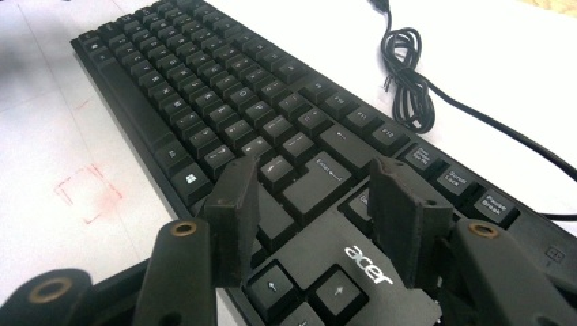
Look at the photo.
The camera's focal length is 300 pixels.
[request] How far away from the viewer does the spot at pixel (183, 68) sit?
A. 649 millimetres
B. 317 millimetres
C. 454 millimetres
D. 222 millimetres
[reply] D. 222 millimetres
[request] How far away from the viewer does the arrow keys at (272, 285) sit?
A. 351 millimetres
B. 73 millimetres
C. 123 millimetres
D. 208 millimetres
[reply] C. 123 millimetres
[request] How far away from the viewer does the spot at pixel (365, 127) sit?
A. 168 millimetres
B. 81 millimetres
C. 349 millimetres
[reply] A. 168 millimetres
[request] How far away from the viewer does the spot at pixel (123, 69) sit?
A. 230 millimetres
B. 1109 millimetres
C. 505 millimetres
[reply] A. 230 millimetres
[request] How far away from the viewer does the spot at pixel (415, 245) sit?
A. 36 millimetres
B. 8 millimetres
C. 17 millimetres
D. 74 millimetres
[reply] D. 74 millimetres
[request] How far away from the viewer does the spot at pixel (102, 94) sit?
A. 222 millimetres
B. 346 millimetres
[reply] A. 222 millimetres
